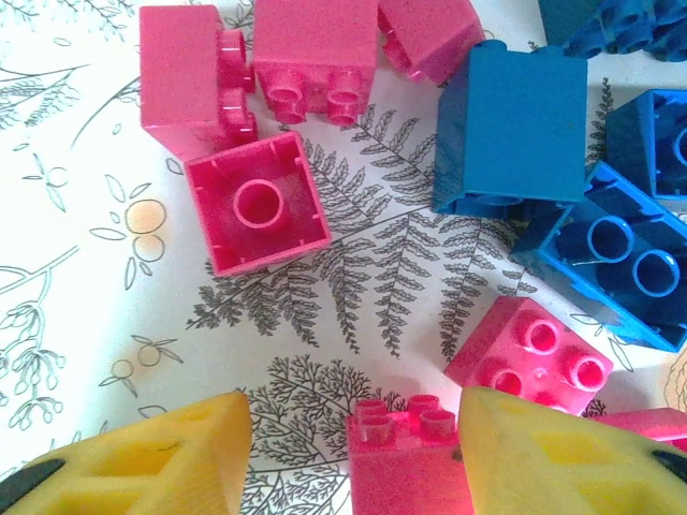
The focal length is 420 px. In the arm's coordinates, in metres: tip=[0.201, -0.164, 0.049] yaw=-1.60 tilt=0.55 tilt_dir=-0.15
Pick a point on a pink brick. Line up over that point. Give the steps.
Pink brick: at (408, 460)
Going straight down, the gripper lands at: (345, 379)
Gap right in the picture ≈ 0.012 m
Gap up in the picture ≈ -0.012 m
Picture right, in the arm's axes = (cos(yaw), sin(yaw)) = (cos(-1.60), sin(-1.60)) = (-0.029, -1.000)
Picture up, in the arm's axes = (-sin(yaw), cos(yaw)) = (1.000, -0.029)
Move = gap right * picture right + gap up * picture up = 0.012 * (-0.029, -1.000) + (-0.012) * (1.000, -0.029) = (-0.012, -0.012) m
Target = tip + move = (0.201, -0.164) + (-0.012, -0.012) = (0.189, -0.176) m
Length of the move = sqrt((-0.012)^2 + (-0.012)^2) = 0.017 m
Already lined up (within 0.02 m)? 0.017 < 0.02, so yes
